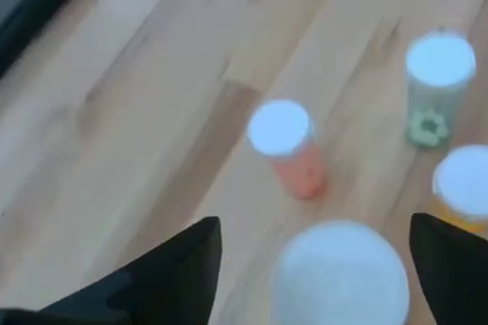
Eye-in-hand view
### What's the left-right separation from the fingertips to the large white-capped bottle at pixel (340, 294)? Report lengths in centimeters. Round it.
right: 1 cm

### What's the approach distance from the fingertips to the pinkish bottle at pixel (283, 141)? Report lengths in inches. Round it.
2 in

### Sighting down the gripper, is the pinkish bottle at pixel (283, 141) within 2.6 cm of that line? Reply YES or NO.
YES

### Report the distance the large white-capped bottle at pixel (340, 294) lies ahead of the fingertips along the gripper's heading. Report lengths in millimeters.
8 mm

